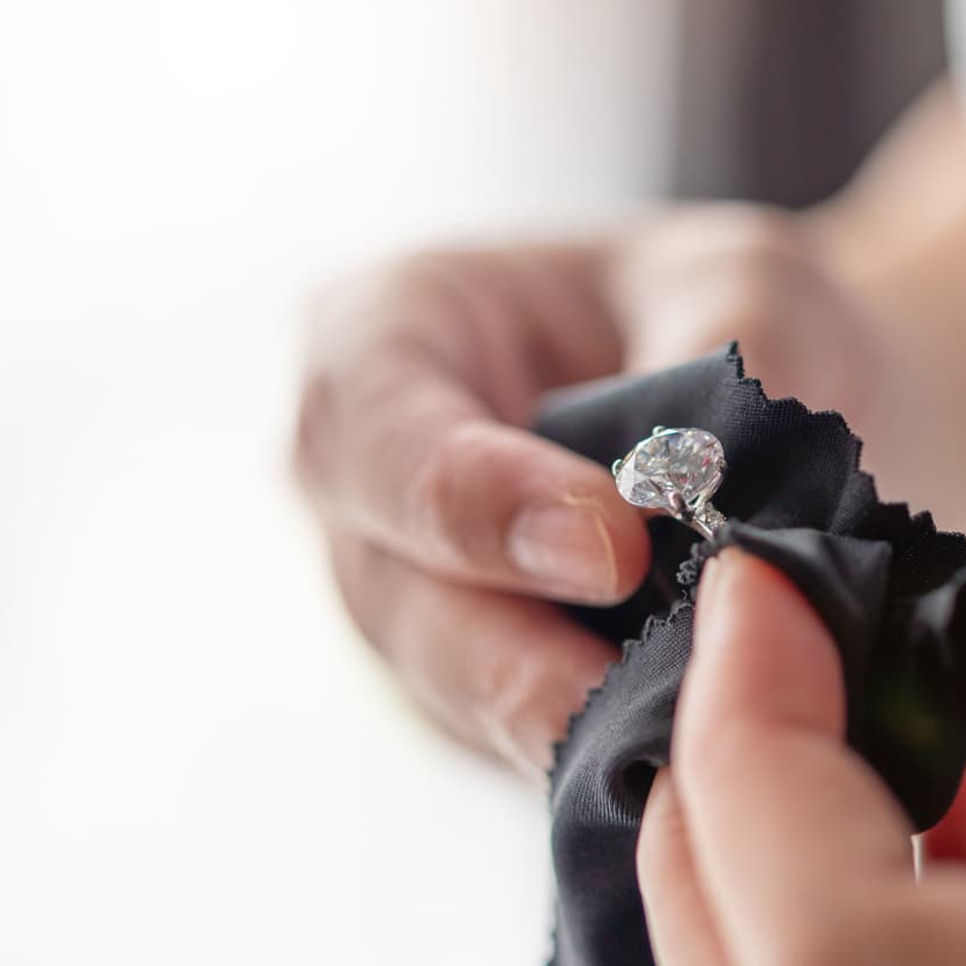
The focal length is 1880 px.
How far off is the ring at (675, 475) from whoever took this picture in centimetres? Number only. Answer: 19.2
